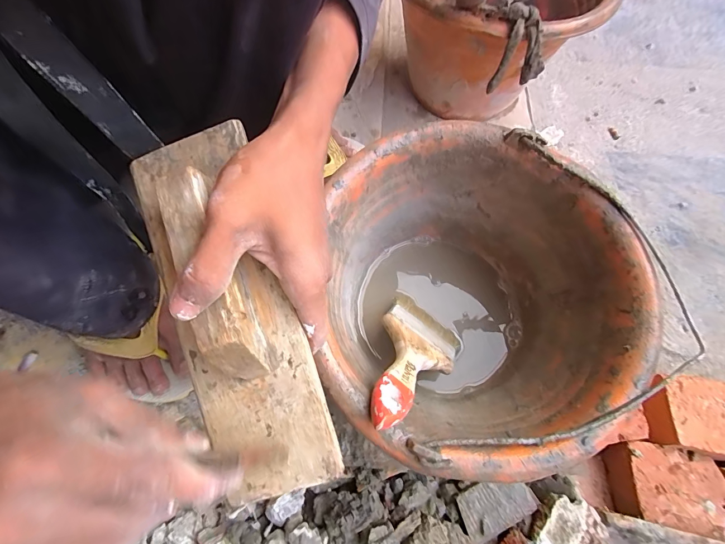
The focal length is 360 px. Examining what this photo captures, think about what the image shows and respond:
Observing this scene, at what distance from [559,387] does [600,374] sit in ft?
0.10

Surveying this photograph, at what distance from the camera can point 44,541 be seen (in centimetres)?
13.2

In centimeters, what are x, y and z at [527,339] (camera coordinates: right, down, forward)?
(15.7, 6.4, 34.0)

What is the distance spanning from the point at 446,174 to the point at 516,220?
7.9 centimetres

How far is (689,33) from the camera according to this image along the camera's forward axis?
864 millimetres

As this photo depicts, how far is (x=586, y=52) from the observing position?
32.05 inches

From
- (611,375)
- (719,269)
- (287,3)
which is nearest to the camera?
(287,3)

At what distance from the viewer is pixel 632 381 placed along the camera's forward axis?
23.4 cm

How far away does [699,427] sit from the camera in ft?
1.28

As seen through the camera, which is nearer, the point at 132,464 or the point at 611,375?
the point at 132,464

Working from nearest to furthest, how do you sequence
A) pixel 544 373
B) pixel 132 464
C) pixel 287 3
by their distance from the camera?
pixel 132 464 → pixel 287 3 → pixel 544 373

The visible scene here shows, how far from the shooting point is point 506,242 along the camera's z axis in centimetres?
35.3

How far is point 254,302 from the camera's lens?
203mm

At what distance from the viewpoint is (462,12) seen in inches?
13.45

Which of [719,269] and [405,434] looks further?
[719,269]

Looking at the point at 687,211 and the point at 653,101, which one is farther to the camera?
the point at 653,101

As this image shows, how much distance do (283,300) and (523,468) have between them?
0.17 m

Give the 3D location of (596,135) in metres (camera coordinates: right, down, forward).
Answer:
(0.476, -0.278, 0.729)

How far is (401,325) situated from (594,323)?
15.0 centimetres

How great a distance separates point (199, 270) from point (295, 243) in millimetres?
45

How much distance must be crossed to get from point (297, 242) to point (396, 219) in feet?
0.62

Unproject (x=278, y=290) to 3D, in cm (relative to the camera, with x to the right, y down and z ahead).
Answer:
(-4.7, 1.1, 20.1)

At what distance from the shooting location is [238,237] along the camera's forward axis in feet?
0.56
